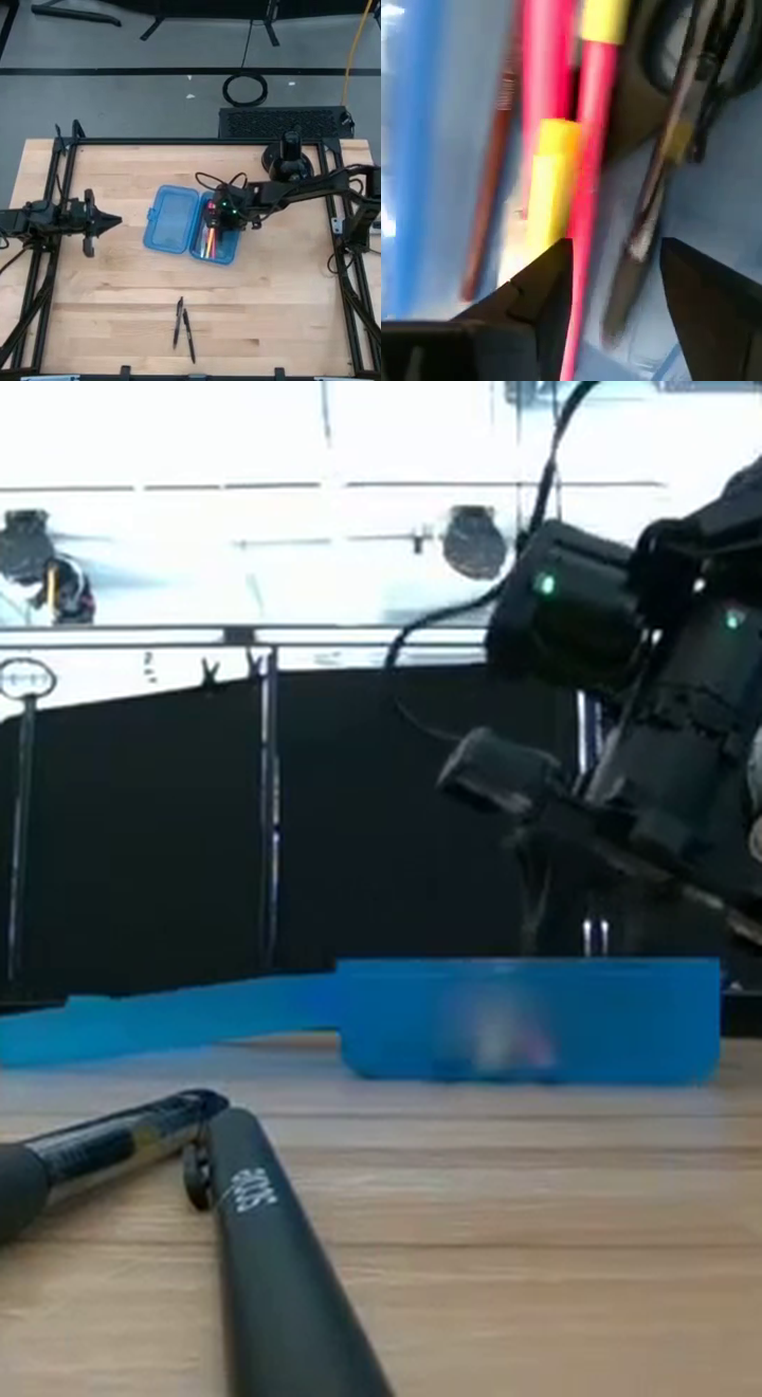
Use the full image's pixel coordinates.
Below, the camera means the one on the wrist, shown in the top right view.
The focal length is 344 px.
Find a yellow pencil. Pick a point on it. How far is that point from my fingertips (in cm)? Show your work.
Where the fingertips would meet: at (617, 250), depth ≈ 10.9 cm
Yellow pencil: at (550, 180), depth ≈ 9.6 cm
Forward = object depth - fingertip depth = 9.6 - 10.9 = -1.3 cm
Right of the fingertips ≈ -2.0 cm
Down from the fingertips ≈ -2.2 cm
Distance = √(forward² + right² + down²) = √((-1.3)² + (-2.0)² + (-2.2)²) = 3.2 cm
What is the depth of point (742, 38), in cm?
8.5
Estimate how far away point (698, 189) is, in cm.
10.5
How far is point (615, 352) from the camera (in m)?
0.147
